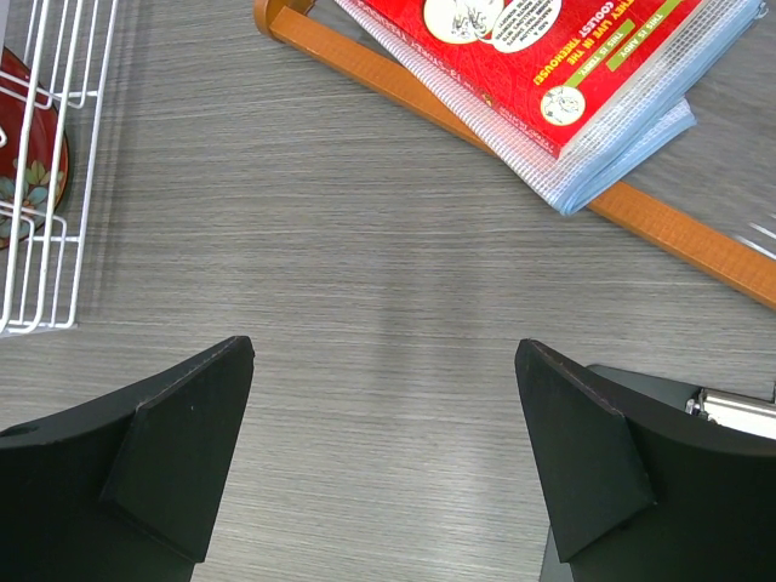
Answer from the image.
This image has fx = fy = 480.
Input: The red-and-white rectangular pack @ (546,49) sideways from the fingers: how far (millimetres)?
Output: 89 millimetres to the right
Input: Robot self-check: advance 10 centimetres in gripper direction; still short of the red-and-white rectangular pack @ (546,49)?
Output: yes
